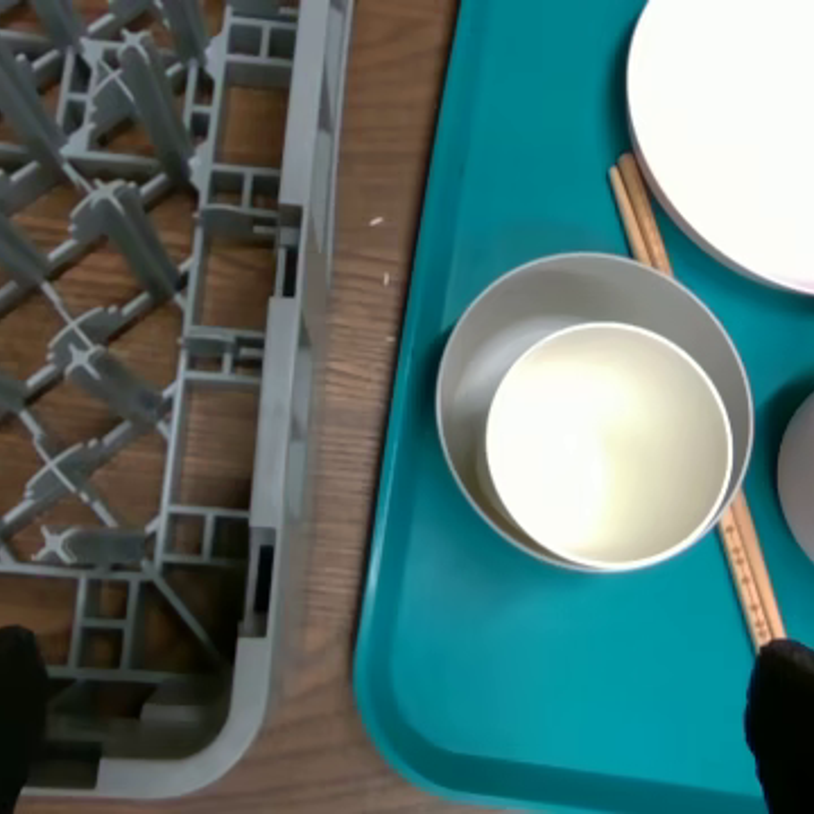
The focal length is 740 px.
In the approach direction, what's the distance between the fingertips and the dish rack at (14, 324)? About 8.4 inches.
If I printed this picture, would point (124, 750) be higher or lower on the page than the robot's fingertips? Lower.
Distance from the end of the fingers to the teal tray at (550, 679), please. About 8.8 inches.
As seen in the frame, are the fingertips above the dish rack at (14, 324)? No.
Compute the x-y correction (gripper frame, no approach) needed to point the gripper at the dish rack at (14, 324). Left 6.2 inches / down 1.1 inches.
